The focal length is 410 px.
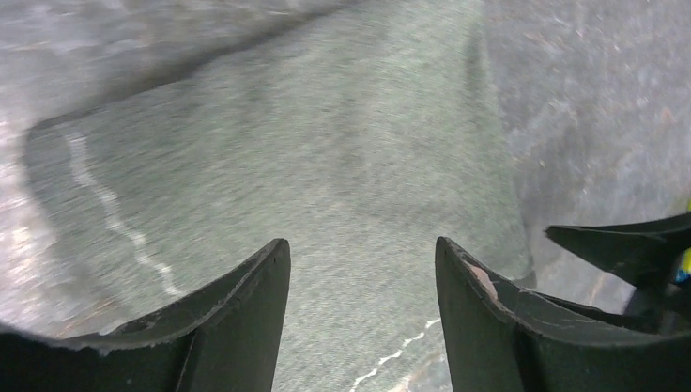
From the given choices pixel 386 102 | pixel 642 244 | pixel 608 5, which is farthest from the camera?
pixel 608 5

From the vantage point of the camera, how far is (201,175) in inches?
7.90

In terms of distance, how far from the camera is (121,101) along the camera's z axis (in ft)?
0.581

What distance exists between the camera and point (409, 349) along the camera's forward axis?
304 millimetres

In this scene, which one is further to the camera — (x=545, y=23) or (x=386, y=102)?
(x=545, y=23)

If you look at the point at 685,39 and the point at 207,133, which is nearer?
the point at 207,133

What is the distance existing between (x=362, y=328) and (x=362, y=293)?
1.04 inches

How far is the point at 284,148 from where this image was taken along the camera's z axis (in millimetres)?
218

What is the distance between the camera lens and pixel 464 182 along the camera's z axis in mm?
290

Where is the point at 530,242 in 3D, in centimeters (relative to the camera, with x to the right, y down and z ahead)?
(16.4, 4.1, 34.9)

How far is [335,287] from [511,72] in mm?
196

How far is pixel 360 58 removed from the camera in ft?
0.744

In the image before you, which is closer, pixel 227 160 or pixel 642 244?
pixel 227 160

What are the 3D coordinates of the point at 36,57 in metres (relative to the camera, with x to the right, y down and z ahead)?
(-0.119, -0.053, 0.161)

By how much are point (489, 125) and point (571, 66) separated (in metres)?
0.101

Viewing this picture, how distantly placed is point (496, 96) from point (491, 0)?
6.3 centimetres

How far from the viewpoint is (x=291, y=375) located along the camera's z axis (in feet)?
0.838

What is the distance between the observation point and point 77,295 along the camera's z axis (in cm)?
18.7

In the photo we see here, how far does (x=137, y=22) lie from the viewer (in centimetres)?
17.3

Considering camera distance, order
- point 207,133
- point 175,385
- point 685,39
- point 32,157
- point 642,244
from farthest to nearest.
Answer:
point 685,39
point 642,244
point 207,133
point 32,157
point 175,385

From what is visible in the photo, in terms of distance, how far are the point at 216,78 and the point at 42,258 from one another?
0.353 ft

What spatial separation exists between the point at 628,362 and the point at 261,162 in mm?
191

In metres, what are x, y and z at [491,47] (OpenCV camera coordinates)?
(0.100, -0.102, 0.273)
